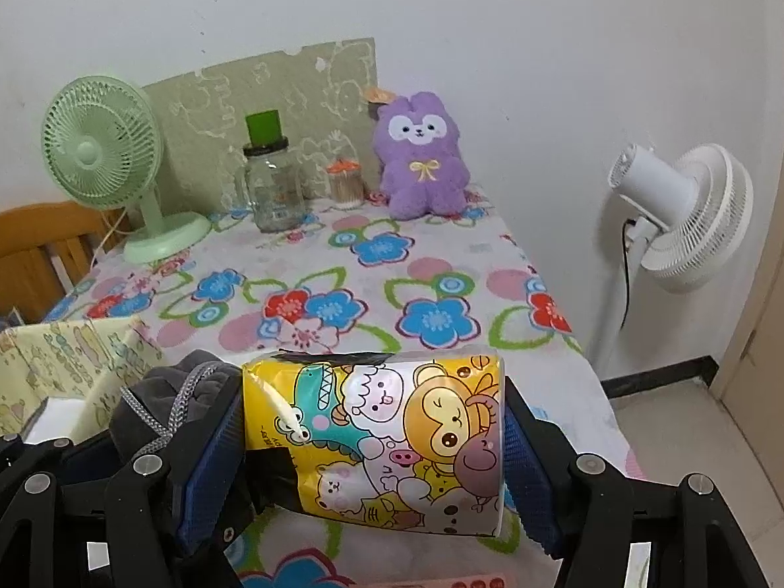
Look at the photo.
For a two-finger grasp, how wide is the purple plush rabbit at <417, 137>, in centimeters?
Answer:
About 12.0 cm
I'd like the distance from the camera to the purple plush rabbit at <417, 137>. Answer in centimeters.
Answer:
About 59.0 cm
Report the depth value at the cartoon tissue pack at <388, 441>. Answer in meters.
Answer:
About 0.094 m
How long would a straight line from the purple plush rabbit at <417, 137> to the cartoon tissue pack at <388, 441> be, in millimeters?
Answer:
About 562 mm
